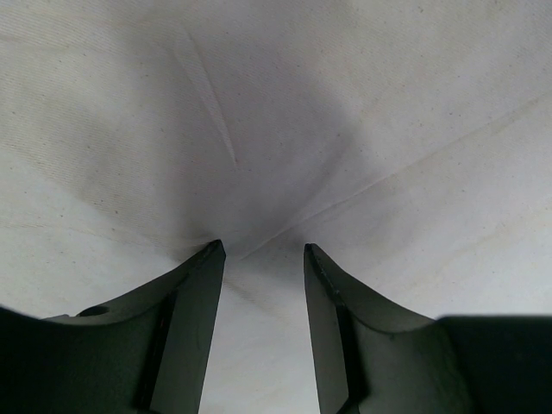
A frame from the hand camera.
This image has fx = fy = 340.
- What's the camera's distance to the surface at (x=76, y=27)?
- 3.8 inches
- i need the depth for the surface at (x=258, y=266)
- 6.3 inches
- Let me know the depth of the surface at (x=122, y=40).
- 3.9 inches
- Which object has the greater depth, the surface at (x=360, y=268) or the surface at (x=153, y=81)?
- the surface at (x=360, y=268)
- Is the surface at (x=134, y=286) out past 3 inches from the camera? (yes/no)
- yes
